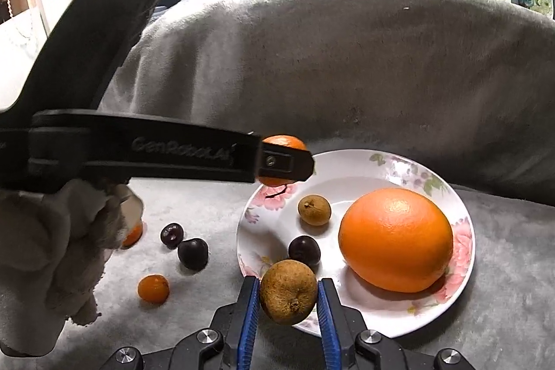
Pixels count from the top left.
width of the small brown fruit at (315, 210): 2.7 centimeters
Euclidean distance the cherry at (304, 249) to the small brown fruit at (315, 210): 3.9 centimeters
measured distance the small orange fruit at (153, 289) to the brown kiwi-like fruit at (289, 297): 13.8 centimeters
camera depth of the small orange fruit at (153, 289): 19.3 centimeters
